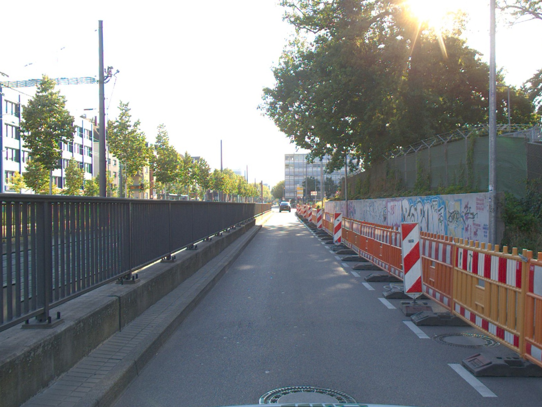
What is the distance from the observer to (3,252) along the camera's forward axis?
12.4 feet

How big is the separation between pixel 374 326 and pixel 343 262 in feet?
27.4

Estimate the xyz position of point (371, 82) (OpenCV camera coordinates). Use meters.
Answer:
(6.24, -7.16, 33.78)

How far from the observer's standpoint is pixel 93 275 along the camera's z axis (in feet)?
18.4

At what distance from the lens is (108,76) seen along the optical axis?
26.9 m

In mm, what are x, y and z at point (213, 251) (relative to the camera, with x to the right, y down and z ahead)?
(-1427, 1150, 13822)

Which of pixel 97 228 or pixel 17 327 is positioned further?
pixel 97 228

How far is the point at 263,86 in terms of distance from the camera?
46.5m

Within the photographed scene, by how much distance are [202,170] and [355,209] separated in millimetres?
27002

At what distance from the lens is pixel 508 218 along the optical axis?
500 inches

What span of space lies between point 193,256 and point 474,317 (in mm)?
5694

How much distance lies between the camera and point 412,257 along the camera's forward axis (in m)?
8.23

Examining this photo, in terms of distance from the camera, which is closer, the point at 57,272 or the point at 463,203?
the point at 57,272

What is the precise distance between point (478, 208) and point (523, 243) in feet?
5.51

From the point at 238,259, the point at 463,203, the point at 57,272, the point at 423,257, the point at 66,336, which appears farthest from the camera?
the point at 238,259

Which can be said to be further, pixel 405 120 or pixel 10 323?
pixel 405 120

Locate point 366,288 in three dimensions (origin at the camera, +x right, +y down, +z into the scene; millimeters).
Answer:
(1832, 1544, 10432)

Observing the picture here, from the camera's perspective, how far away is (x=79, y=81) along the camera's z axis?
89.2 ft

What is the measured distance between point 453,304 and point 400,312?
855mm

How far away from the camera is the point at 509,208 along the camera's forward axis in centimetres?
1203

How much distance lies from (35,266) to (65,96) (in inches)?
724

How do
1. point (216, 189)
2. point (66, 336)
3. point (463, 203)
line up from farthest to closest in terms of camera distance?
point (216, 189) → point (463, 203) → point (66, 336)

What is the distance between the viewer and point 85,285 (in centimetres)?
535
